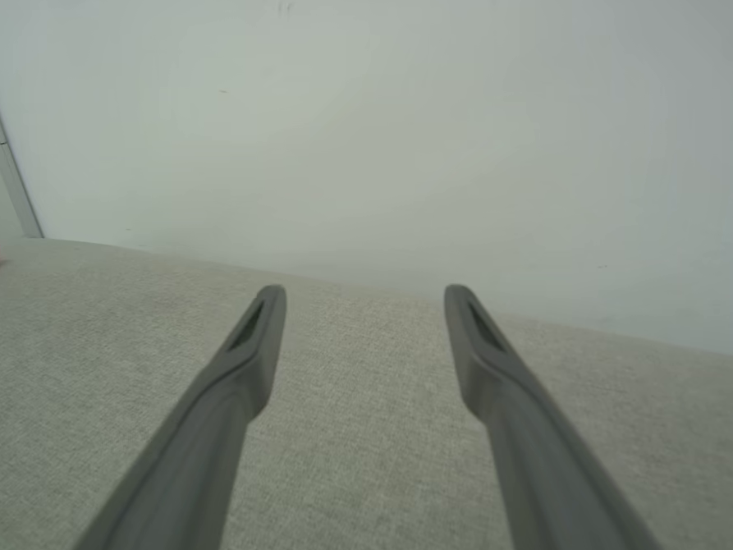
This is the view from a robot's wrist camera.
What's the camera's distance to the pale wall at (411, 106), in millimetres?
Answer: about 458 millimetres
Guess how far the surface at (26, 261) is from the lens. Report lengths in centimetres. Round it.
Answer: about 42 centimetres
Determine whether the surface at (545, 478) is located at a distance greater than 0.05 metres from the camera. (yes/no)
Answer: yes
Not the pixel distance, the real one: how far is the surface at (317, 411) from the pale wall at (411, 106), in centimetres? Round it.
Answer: about 37 centimetres
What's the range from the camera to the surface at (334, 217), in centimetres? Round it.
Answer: about 55 centimetres
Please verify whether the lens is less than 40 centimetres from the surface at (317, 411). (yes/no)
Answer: yes
